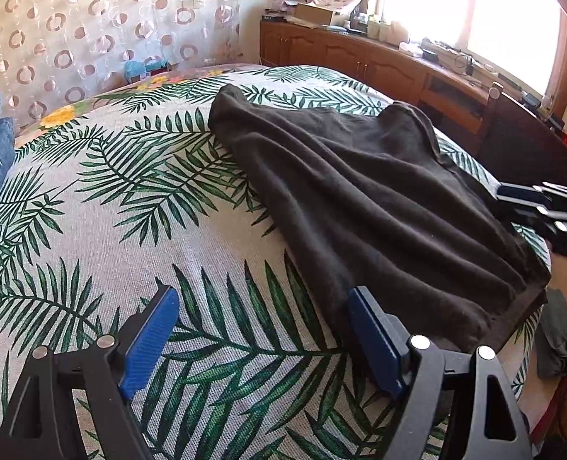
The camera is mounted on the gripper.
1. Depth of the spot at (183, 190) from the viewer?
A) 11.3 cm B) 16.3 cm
B) 16.3 cm
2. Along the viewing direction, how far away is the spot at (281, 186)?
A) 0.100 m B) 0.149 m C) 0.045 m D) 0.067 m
B) 0.149 m
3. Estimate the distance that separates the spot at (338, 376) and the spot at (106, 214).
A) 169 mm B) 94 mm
A) 169 mm
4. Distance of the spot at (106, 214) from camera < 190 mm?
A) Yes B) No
A) Yes
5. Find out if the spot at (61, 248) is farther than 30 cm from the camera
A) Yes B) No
B) No
